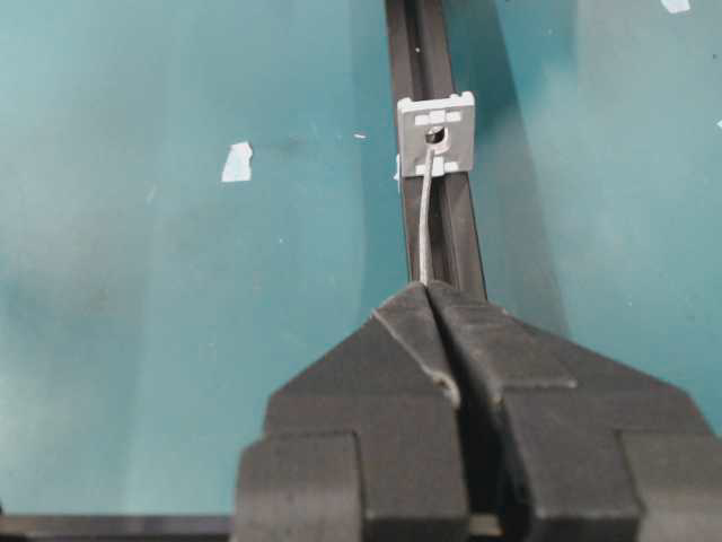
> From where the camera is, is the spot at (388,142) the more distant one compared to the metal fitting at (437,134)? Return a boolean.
true
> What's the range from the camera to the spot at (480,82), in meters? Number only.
0.282
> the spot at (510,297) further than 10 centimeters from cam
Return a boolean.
true
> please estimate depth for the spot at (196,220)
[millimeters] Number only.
259
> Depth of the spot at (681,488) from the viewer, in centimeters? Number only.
7.1
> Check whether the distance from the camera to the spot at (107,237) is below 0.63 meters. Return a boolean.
true
